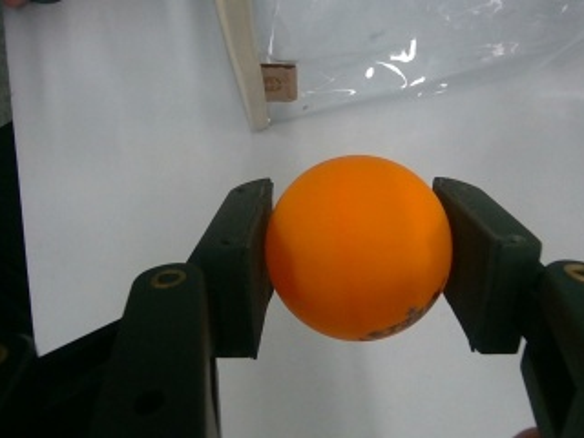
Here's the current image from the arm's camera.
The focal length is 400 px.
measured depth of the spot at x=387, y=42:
9.7 inches
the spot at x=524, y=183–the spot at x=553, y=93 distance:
2.3 inches
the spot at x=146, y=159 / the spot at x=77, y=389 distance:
8.4 inches
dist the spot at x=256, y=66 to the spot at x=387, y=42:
4.1 inches
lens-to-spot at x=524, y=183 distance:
8.7 inches
